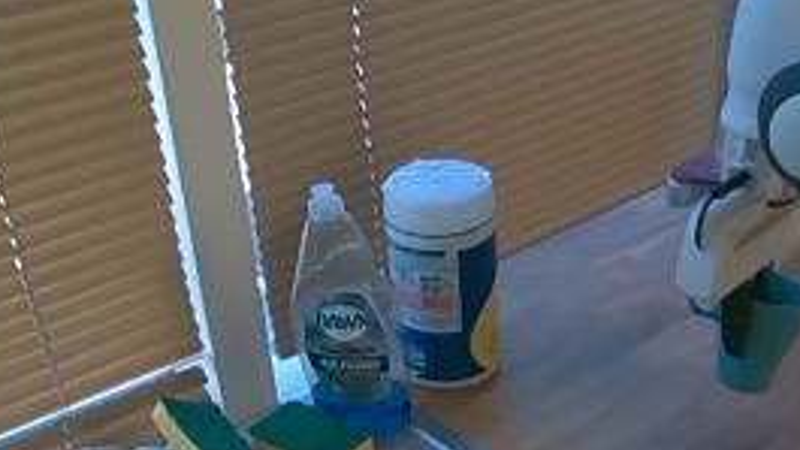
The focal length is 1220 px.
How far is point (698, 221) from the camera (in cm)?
93.5
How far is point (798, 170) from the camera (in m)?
0.832
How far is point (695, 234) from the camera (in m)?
0.940
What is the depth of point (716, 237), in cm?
94.1
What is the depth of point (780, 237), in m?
1.031
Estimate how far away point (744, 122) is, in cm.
94.7
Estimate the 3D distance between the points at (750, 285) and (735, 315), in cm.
3.7
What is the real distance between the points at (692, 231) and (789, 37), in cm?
16.3
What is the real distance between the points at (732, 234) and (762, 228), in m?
0.060
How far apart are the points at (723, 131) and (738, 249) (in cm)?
9.5
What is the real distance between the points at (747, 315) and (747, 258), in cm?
8.1
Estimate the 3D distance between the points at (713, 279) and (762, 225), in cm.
7.7
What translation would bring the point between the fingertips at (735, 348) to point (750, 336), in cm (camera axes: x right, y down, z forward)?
1.1, -1.1, -1.4
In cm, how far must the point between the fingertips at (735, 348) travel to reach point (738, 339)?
2.1
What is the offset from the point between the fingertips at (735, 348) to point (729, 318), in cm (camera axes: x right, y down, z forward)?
-1.0, -2.7, -2.7
